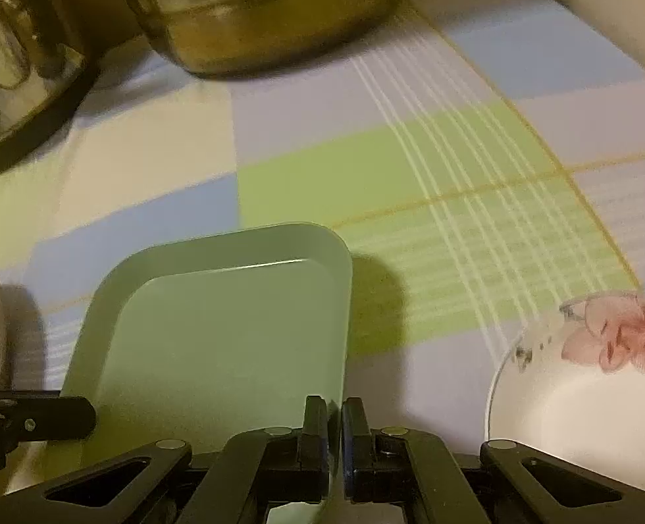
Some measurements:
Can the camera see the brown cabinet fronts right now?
no
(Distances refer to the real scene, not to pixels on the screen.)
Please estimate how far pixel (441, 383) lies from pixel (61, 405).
16.0 cm
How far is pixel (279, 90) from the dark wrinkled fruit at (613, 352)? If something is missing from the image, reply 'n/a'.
n/a
